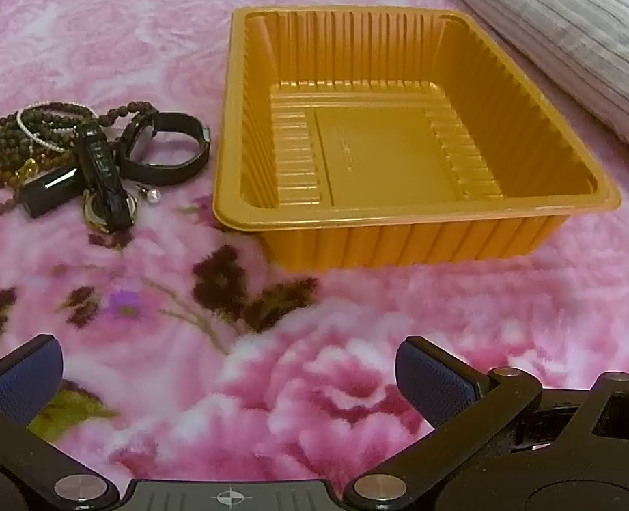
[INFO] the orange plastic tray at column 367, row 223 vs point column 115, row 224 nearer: orange plastic tray at column 367, row 223
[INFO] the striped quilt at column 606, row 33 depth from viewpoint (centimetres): 33.8
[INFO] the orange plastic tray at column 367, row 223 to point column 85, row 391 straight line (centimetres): 15.1
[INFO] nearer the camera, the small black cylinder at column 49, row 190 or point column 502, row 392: point column 502, row 392
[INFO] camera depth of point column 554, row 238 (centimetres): 30.4
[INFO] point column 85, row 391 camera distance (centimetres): 21.7
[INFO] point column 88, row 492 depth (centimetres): 5.4
